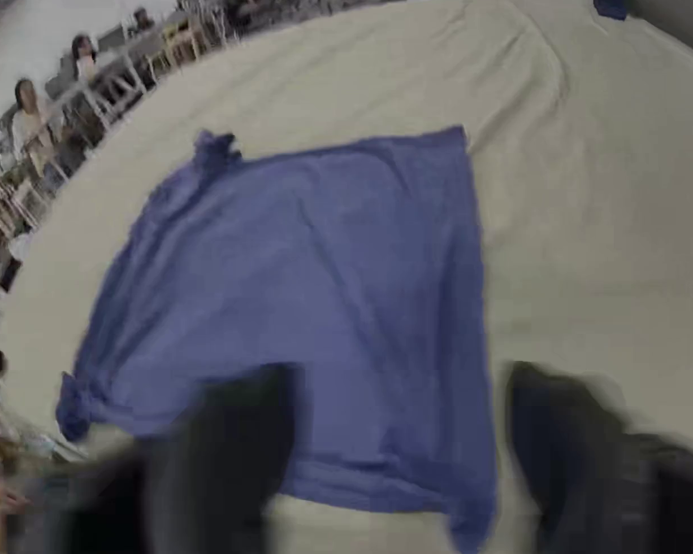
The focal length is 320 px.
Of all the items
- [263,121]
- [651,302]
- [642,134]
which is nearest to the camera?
[651,302]

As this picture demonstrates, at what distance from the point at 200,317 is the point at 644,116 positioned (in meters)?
0.631

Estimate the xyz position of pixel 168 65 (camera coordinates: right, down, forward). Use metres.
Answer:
(-3.287, -3.407, 4.245)

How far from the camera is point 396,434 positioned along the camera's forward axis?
0.715 ft

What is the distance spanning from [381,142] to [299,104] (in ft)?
0.791

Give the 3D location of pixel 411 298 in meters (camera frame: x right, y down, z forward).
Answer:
(0.054, 0.019, 0.266)

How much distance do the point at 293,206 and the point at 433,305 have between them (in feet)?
0.687

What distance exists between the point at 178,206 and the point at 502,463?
503 millimetres

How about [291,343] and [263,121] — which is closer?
[291,343]

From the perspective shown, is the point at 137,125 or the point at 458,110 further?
the point at 137,125

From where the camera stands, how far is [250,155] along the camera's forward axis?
48.5 cm

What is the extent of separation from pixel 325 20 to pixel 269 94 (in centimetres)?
64.3

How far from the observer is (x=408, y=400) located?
227 mm

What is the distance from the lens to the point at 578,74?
357 mm

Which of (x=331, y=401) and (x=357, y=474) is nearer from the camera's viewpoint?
(x=357, y=474)

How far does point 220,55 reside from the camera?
1115 millimetres

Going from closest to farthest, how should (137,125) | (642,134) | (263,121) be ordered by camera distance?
(642,134)
(263,121)
(137,125)

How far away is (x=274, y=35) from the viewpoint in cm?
99.7

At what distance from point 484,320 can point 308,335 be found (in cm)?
15.0

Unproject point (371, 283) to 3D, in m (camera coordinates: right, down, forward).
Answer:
(0.022, 0.006, 0.286)

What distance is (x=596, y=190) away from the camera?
0.251m

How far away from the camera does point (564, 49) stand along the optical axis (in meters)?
0.410

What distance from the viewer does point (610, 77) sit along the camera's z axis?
33.1cm
